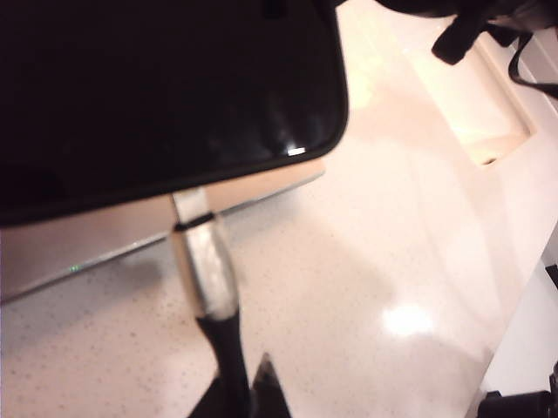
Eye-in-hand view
1. Q: fingertip offset to the phone in gripper frame, in meters? A rough figure will do.
Left by 0.01 m, up by 0.06 m and back by 0.00 m
